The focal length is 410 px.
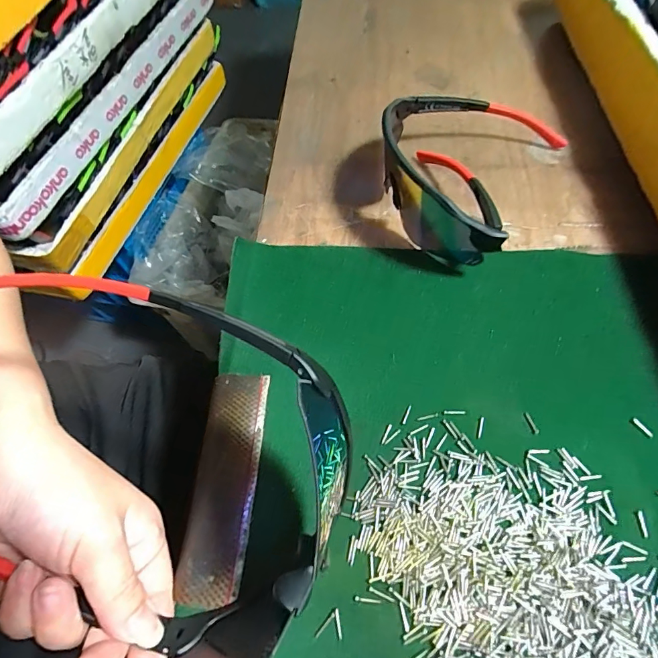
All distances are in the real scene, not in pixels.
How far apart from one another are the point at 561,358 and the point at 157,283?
0.80 metres

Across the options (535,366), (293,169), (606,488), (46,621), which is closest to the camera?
(46,621)

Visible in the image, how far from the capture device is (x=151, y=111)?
789 millimetres

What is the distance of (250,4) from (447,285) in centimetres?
192.2

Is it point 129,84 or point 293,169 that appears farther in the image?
point 129,84

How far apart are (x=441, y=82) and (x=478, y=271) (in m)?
0.22

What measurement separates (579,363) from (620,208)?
0.439 ft

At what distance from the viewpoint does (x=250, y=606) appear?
0.19 m

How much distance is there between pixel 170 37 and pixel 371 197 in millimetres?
713

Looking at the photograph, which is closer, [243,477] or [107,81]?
[243,477]

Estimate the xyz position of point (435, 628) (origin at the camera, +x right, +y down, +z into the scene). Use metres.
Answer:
(0.049, 0.137, 0.189)

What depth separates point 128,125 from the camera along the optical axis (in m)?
0.74

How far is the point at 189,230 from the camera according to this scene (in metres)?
0.97

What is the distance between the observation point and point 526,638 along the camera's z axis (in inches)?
7.24

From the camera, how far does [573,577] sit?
19.3cm

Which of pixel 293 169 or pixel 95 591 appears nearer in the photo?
pixel 95 591

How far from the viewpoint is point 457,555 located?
0.20 metres

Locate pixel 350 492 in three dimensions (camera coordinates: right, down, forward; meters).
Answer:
(0.011, 0.087, 0.221)

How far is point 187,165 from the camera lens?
94.6 cm

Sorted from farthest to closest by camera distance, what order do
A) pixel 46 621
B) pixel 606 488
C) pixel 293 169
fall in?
pixel 293 169, pixel 606 488, pixel 46 621

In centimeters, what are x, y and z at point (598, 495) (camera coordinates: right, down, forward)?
(13.8, 8.5, 21.2)

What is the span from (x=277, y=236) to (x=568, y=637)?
11.31 inches

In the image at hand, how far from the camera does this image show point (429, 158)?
331mm
